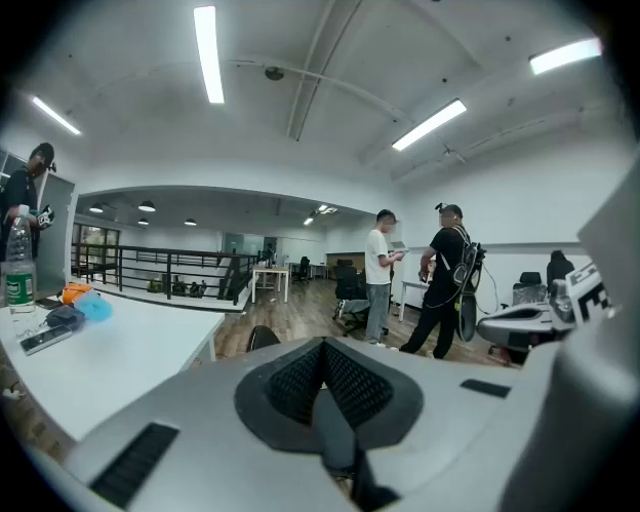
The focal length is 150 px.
The surface at <306, 142> is how far from the camera?
2.88 metres from the camera.
Say whether the surface at <402, 181> sits closer to the lens than the surface at <428, 300> does. Answer yes or no.
no
need distance the surface at <446, 327> to the surface at <401, 223>
Approximately 2.98 metres.
How far into the scene is the surface at <303, 326>, counting from the camera?
2.20 metres from the camera.
How much distance separates the camera from the surface at <180, 303>?
It's 2.19 metres away.
what is distance of the surface at <446, 327> to the camera
That's 1.29 metres.
